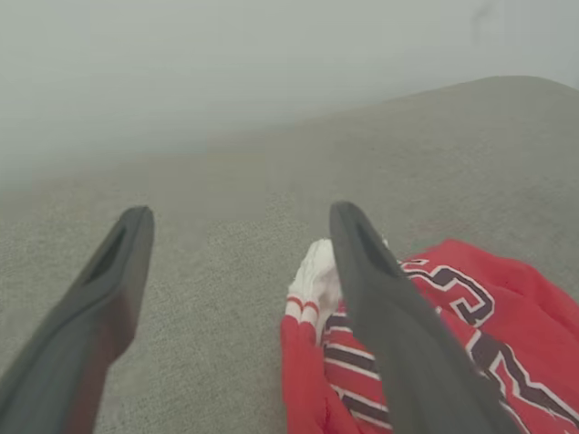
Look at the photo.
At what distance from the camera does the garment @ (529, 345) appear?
About 24.7 centimetres.
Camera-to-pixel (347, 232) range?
About 9.5 centimetres.
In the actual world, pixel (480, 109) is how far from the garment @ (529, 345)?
About 35.4 centimetres.
